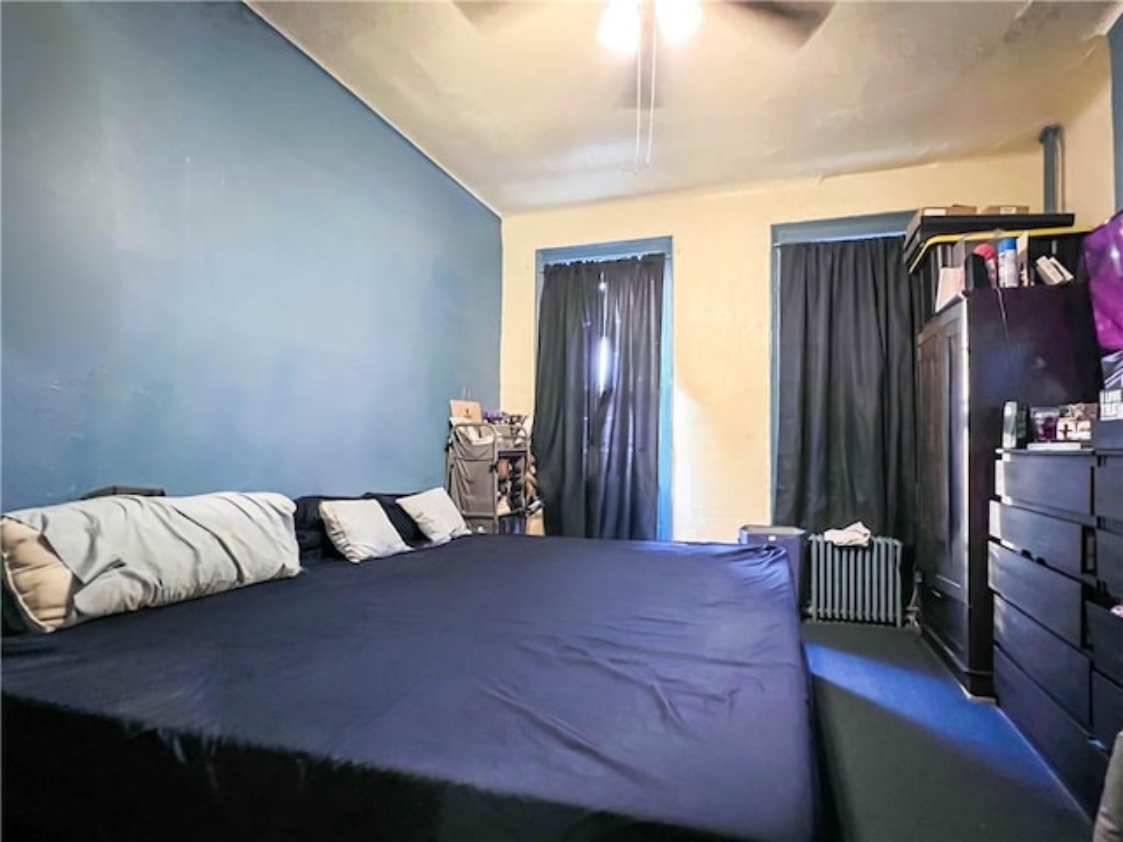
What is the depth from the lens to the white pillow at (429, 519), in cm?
300.0
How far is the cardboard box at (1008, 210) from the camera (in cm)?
290.6
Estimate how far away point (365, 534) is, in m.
2.488
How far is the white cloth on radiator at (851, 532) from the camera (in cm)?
342.0
